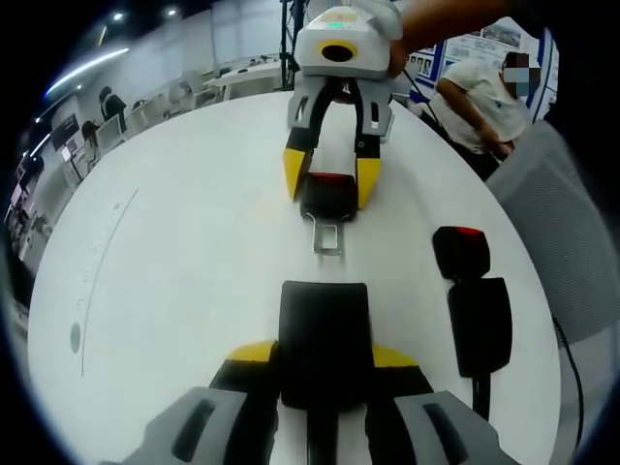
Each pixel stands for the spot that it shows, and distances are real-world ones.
how far between pixel (403, 294) and pixel (158, 329)
Round it.
20 centimeters.
Quick sanity check: pixel (387, 226) more than 40 centimeters out from the camera? Reply YES or NO.
NO.
is pixel (199, 192) further away than 43 centimeters from cam
Reply YES or NO.
NO.
